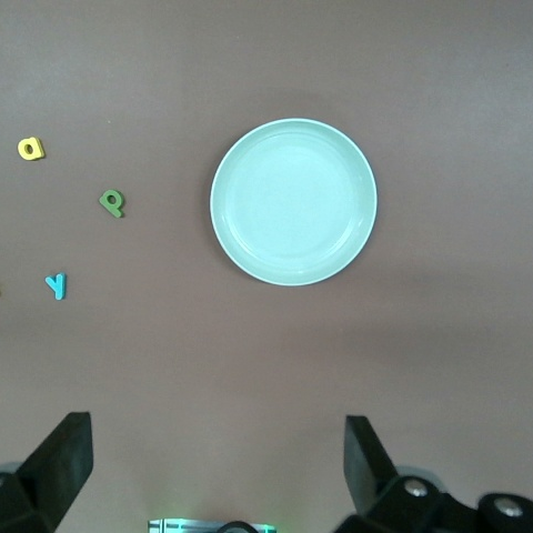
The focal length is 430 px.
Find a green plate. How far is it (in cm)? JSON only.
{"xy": [293, 202], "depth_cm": 53.0}
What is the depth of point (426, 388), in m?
0.599
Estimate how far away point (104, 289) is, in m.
0.562
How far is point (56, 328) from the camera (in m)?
0.575
